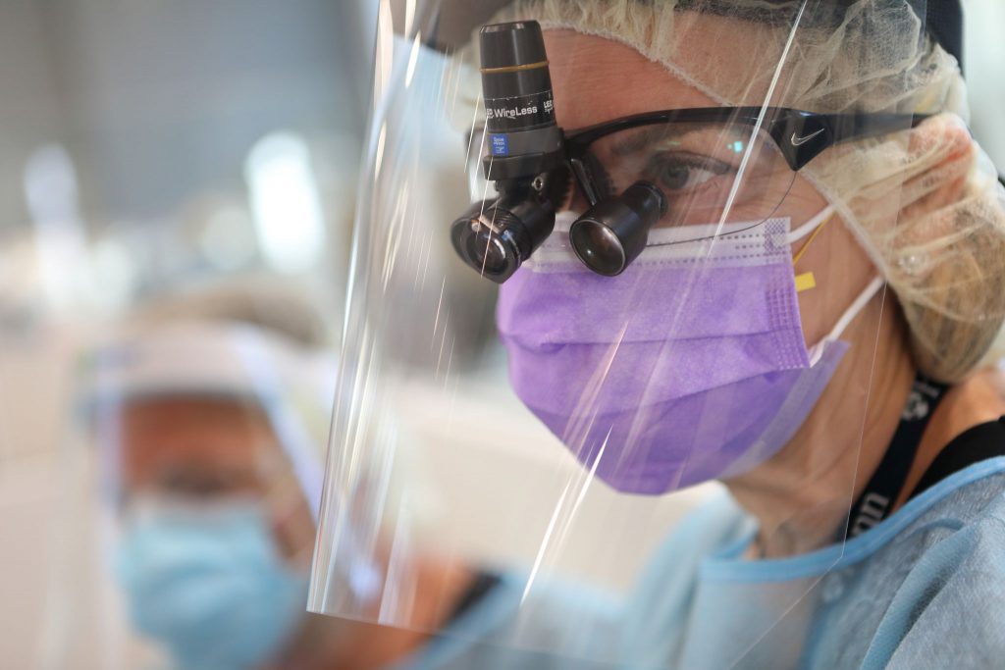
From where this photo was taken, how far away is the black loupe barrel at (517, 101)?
485 mm

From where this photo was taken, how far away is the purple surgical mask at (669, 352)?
498 mm

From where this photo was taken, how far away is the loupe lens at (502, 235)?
483 mm

